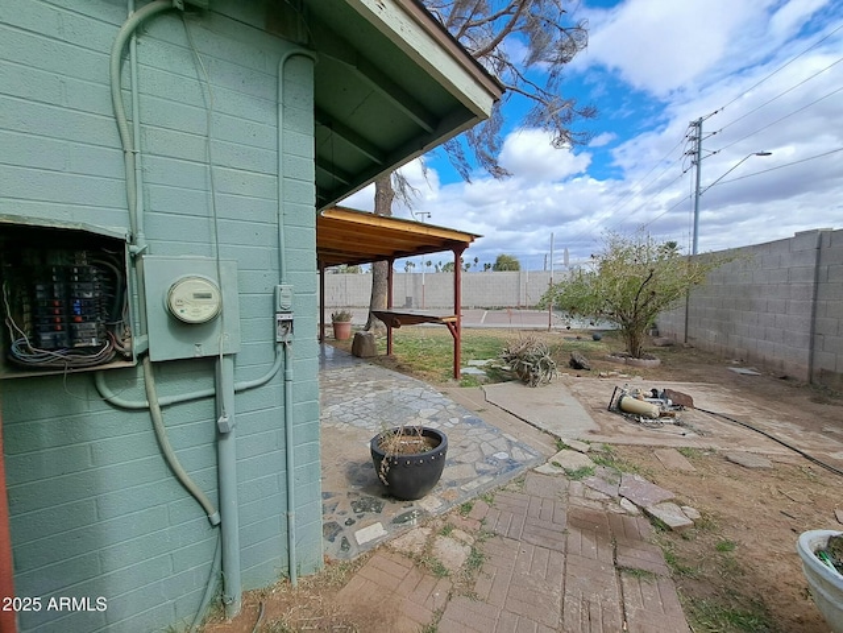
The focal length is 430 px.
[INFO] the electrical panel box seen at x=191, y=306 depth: 1614 mm
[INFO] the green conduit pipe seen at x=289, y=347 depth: 1849 mm
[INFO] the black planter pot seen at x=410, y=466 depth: 2343 mm
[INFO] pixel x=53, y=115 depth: 1447 mm
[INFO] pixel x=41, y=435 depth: 1476 mm
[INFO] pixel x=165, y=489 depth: 1661 mm
